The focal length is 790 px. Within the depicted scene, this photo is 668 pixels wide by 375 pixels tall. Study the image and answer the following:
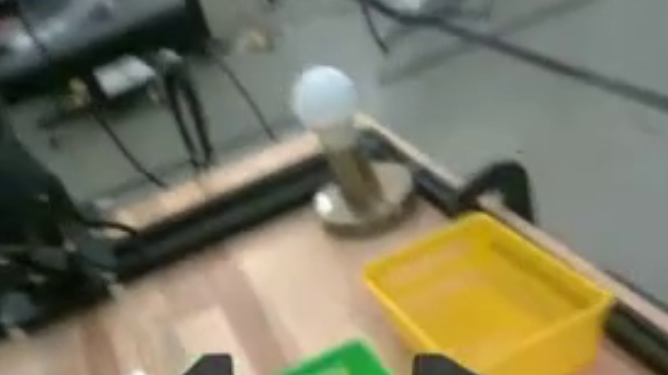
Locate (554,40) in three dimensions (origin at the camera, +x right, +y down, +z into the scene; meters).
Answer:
(0.851, -0.570, 3.261)

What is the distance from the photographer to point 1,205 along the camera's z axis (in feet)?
1.838

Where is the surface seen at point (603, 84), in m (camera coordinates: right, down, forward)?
(0.908, -0.347, 2.847)

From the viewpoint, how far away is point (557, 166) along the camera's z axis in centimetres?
246.3

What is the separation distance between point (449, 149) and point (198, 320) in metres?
2.101

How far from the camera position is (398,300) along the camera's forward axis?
0.611m

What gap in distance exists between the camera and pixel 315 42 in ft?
13.011

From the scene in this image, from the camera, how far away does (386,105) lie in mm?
3145

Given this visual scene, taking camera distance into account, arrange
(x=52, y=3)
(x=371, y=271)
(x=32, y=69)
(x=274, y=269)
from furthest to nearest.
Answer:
(x=52, y=3) > (x=32, y=69) > (x=274, y=269) > (x=371, y=271)

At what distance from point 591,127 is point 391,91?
884mm

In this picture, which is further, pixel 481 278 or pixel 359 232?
pixel 359 232

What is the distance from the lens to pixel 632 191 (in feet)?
7.408

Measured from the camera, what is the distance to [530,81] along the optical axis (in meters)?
3.011

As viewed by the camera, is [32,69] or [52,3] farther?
[52,3]

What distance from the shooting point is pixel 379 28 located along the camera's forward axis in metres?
3.827

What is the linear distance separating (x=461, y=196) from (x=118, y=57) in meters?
0.691

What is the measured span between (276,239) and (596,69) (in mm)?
2434

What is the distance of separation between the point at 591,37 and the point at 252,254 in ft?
8.930

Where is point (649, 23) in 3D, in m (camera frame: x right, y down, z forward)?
(1.173, -0.610, 3.165)

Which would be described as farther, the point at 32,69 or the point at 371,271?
the point at 32,69

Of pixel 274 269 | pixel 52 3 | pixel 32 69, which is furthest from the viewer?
pixel 52 3

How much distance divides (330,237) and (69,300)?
0.263m

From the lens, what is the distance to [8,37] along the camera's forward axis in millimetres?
1287
